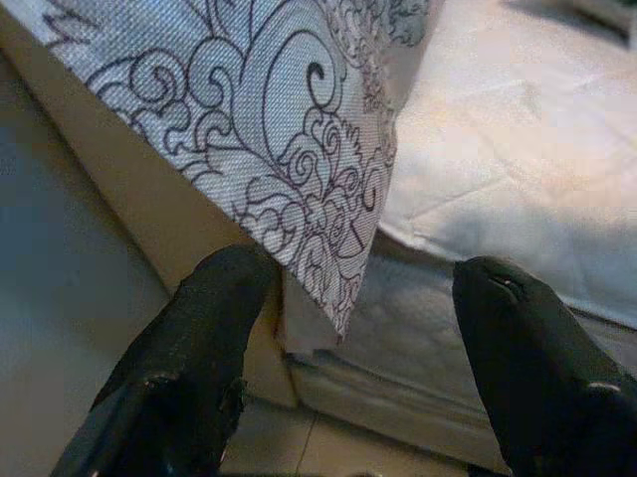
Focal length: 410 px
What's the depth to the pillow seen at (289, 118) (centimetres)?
15.9

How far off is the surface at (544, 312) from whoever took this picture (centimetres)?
7.1

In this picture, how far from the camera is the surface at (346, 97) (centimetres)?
19.6

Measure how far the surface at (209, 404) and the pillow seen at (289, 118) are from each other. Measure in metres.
0.118

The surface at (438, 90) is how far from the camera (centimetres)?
36.9

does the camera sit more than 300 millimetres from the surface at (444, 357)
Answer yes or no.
yes

